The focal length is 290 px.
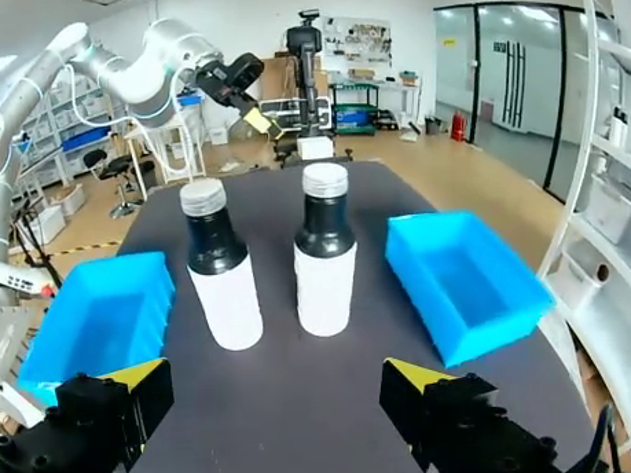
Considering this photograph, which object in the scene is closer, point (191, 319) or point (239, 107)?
point (191, 319)

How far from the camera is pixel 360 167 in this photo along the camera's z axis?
0.81 metres

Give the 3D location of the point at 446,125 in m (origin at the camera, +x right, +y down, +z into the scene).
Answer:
(2.271, -1.939, 4.421)

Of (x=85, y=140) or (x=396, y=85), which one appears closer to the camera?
(x=85, y=140)

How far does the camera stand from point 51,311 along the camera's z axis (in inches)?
9.99

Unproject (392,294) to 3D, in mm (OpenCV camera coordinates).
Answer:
(110, 81, 399)

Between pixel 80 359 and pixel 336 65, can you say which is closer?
pixel 80 359

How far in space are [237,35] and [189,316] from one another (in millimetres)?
4404

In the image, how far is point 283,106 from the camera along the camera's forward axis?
370.1cm

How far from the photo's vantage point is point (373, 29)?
387.8cm

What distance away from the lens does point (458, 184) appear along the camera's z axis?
8.535 ft

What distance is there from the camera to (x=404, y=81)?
4297mm

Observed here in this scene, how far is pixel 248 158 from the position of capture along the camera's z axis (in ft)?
10.73

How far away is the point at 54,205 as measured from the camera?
2.16 m

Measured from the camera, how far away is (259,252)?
1.591 ft

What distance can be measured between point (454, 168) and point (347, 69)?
2495 mm

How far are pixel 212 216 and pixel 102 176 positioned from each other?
8.622 ft

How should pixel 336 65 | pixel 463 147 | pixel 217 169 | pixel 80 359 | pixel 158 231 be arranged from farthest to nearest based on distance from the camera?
pixel 336 65 > pixel 463 147 > pixel 217 169 > pixel 158 231 > pixel 80 359

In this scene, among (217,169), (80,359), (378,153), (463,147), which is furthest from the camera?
(463,147)

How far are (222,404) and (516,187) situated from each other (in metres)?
3.40

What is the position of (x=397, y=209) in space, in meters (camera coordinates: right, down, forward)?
(0.177, -0.059, 0.606)

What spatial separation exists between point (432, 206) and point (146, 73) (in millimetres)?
670

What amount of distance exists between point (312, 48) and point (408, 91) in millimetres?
2830
